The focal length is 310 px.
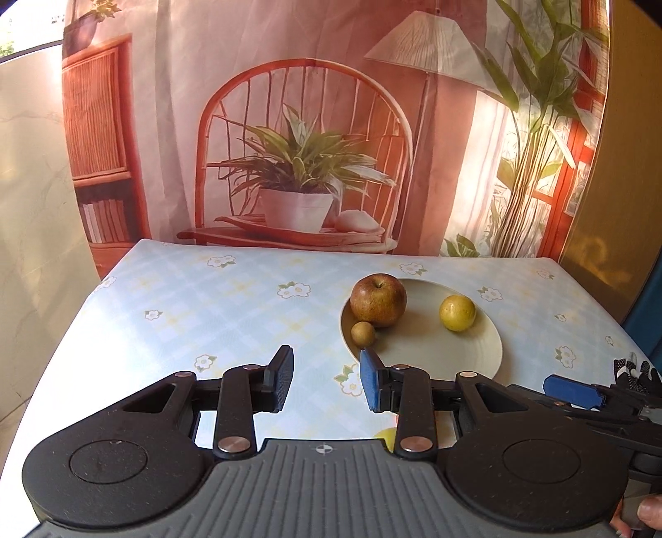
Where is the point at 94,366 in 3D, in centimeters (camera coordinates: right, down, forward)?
(-26.6, 10.0, 27.6)

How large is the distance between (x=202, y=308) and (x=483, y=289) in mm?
424

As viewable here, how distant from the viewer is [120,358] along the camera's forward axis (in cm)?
29.3

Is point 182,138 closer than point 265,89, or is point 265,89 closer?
point 265,89

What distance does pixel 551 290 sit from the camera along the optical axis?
1.549ft

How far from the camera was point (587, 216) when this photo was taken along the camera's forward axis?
0.585 metres

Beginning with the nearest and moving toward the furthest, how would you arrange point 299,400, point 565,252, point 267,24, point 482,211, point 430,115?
point 299,400 < point 267,24 < point 430,115 < point 482,211 < point 565,252

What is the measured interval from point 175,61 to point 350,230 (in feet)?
1.569

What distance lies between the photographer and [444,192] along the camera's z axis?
1.939ft

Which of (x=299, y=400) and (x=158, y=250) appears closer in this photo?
(x=299, y=400)

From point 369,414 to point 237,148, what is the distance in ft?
1.587

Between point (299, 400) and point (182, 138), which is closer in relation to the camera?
point (299, 400)

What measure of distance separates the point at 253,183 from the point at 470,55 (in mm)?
488

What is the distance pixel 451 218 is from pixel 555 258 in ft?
1.221

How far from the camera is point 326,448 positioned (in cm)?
6.0

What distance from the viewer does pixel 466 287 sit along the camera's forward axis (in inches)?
18.15

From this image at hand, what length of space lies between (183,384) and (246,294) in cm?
33.0

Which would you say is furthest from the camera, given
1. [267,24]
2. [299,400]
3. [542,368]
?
[267,24]

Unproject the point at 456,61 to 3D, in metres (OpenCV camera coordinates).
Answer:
(0.240, -0.397, 0.421)

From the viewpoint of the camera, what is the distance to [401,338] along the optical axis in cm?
35.5

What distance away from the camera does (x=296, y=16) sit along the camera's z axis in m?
0.375

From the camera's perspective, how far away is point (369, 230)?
622 millimetres

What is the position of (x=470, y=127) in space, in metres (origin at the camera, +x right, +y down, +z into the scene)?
(0.284, -0.297, 0.504)
